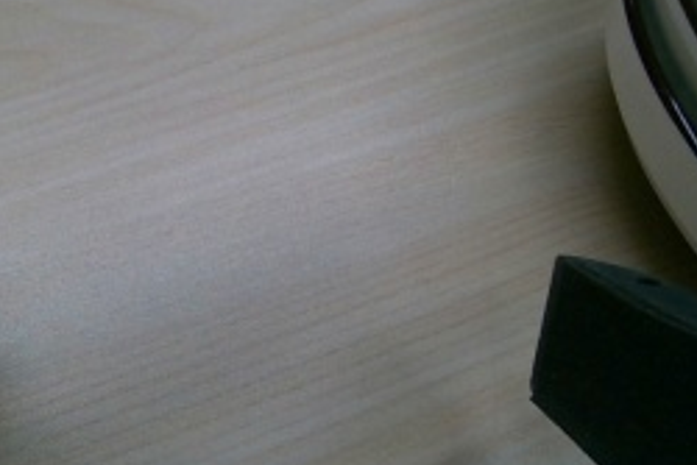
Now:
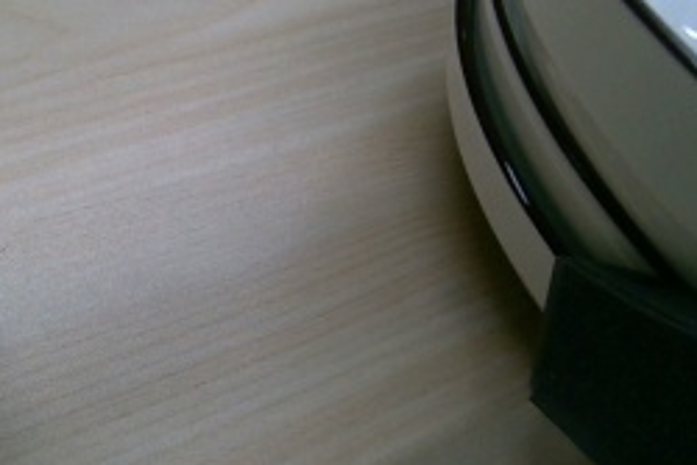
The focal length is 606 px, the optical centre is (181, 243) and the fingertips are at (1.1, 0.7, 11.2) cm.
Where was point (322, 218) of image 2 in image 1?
[472, 200]
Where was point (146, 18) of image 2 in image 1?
[282, 7]
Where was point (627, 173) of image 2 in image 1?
out of view
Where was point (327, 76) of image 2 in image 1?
[468, 57]
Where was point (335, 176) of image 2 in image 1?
[484, 157]
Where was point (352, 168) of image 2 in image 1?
[500, 148]
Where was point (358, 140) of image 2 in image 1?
[503, 120]
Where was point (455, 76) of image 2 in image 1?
[621, 44]
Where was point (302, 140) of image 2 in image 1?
[446, 122]
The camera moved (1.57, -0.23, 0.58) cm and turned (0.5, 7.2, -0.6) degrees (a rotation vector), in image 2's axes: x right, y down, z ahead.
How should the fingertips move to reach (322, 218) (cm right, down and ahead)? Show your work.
Same point in image 1: (472, 200)
Lens distortion: small
With the camera's turn undone = (472, 200) rotated by (-0.5, -7.2, 0.6) degrees = (383, 210)
Disparity in x = 383 - 322 = 61 px
Pixels from centre = 383 - 181 = 202 px
Depth = (focal length * move right - pixels from centre * move ahead) / disparity = (606 * 1.57 - 202 * 0.58) / 61 = (951.42 - 117.16) / 61 = 834.26 / 61 = 13.7 cm
Right of the camera = (x - centre x) * depth / focal length = (322 - 181) * 13.7 / 606 = 3.2 cm
Down from the camera = (y - centre y) * depth / focal length = (218 - 243) * 13.7 / 606 = -0.6 cm
Offset = (right, down, depth) - fingertips = (3.2, -0.6, 13.7) - (1.1, 0.7, 11.2) = (2.1, -1.3, 2.5) cm
Would closing now pinch that exact spot? no
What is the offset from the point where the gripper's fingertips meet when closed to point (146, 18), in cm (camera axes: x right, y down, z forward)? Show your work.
Same point in image 1: (282, 7)
Lens distortion: small
With the camera's turn undone = (282, 7) rotated by (-0.5, -7.2, 0.6) degrees = (207, 17)
Disparity in x = 207 - 146 = 61 px
Pixels from centre = 207 - 181 = 26 px
Depth = (focal length * move right - pixels from centre * move ahead) / disparity = (606 * 1.57 - 26 * 0.58) / 61 = (951.42 - 15.08) / 61 = 936.34 / 61 = 15.3 cm
Right of the camera = (x - centre x) * depth / focal length = (146 - 181) * 15.3 / 606 = -0.9 cm
Down from the camera = (y - centre y) * depth / focal length = (18 - 243) * 15.3 / 606 = -5.7 cm
Offset = (right, down, depth) - fingertips = (-0.9, -5.7, 15.3) - (1.1, 0.7, 11.2) = (-2.0, -6.4, 4.1) cm
Would closing now pinch that exact spot? no
